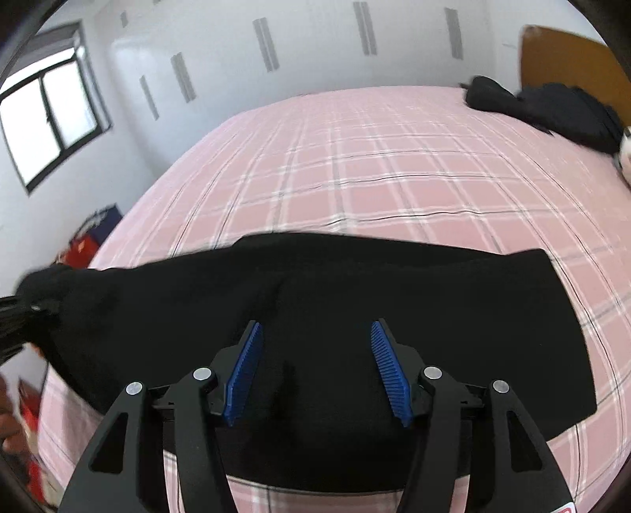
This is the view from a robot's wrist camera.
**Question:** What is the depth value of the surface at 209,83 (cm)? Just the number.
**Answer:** 151.6

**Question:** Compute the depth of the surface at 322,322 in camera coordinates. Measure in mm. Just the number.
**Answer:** 158

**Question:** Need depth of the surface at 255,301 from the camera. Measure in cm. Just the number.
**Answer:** 17.9

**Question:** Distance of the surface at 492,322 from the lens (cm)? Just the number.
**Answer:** 13.1

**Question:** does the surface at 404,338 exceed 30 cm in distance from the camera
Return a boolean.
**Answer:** False

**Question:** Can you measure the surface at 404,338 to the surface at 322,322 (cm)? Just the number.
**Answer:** 5.4

